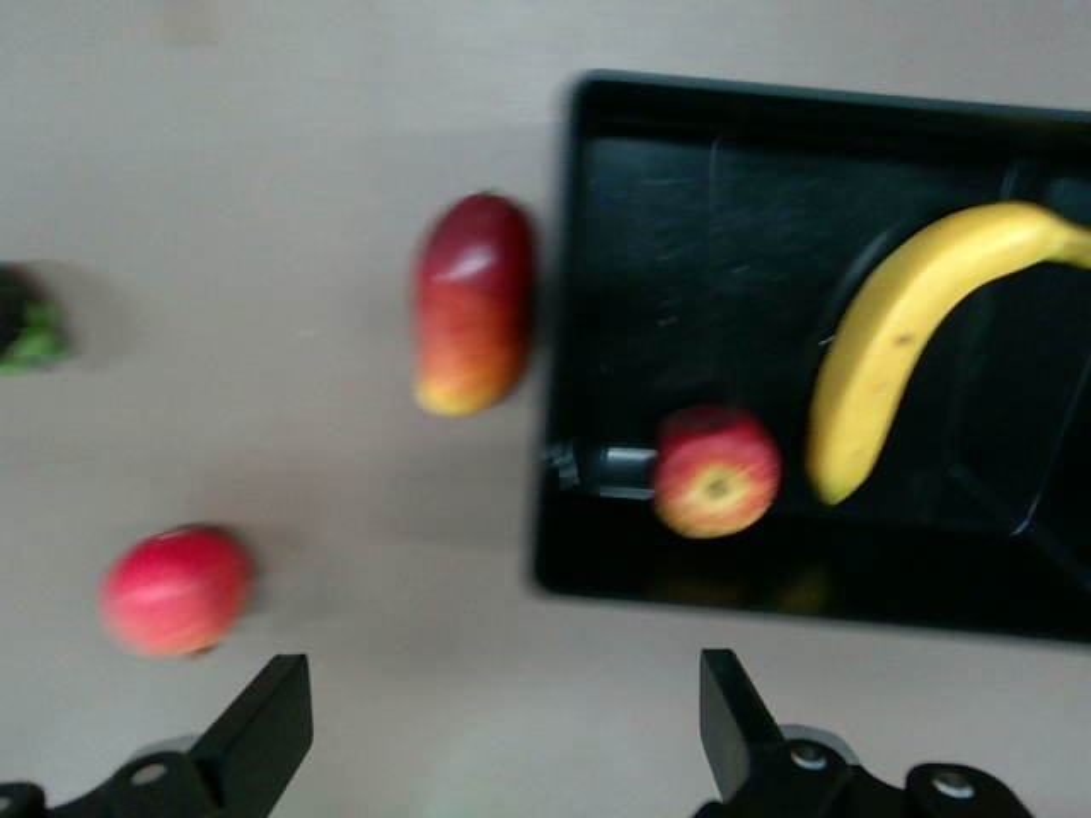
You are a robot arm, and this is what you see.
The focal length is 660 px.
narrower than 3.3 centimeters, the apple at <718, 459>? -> Nope
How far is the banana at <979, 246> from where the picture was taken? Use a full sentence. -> The banana at <979, 246> appears at a camera distance of 32.7 centimeters.
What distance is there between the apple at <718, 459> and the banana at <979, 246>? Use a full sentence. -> The distance of the apple at <718, 459> from the banana at <979, 246> is about 16.7 centimeters.
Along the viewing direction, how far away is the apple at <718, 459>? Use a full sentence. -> In this image, the depth of the apple at <718, 459> is roughly 34.5 centimeters.
